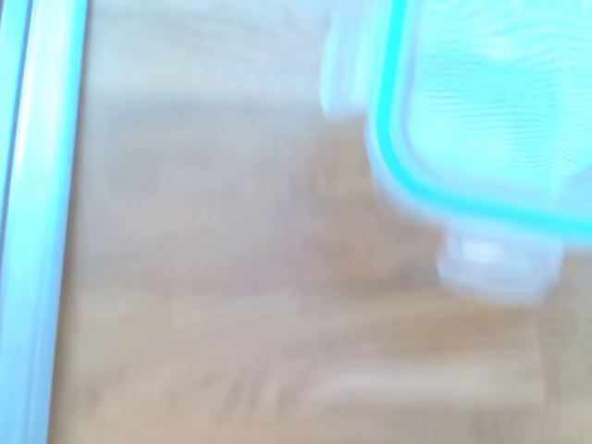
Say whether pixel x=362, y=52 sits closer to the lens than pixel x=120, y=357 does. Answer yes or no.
no
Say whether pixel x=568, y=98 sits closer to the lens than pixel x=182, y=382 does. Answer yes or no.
no
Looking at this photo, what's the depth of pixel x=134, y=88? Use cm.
29.3
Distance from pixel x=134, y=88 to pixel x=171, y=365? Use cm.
14.4
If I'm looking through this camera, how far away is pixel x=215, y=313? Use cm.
27.2
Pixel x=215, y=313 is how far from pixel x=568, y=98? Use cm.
23.0
